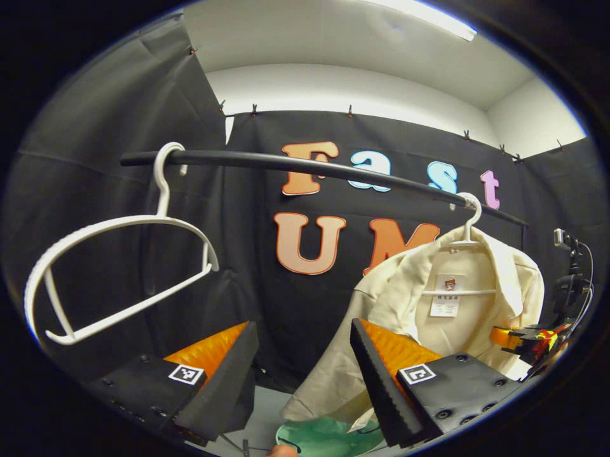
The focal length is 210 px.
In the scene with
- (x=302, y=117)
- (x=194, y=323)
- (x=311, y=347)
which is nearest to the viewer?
(x=194, y=323)

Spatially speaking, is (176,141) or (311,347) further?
(311,347)

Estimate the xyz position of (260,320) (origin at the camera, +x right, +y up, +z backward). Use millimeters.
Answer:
(-276, -640, -1113)

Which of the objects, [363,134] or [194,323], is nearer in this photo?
[194,323]

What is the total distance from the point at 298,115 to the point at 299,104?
142 millimetres

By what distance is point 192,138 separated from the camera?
745 millimetres

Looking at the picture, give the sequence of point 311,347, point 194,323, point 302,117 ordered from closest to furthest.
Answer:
point 194,323 < point 311,347 < point 302,117

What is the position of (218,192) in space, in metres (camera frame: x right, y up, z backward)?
(-0.502, 0.237, -1.088)

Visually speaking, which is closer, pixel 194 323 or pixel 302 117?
pixel 194 323

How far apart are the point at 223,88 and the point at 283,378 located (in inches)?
101.79

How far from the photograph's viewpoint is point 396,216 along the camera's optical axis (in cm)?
97.0

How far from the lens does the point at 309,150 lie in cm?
111.9

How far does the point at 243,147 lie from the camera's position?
1.200m

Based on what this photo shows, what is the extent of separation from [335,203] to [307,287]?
0.525 m

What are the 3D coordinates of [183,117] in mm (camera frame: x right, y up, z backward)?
(-504, 530, -615)

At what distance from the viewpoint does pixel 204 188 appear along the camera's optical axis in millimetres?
972

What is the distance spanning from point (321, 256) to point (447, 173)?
0.922 m

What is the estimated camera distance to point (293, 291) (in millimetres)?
1069

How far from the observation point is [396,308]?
0.937 ft

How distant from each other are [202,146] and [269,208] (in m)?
0.545

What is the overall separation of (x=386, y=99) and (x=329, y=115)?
0.501 metres

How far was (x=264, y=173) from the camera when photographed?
114.9 centimetres

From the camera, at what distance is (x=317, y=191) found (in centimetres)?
106.1
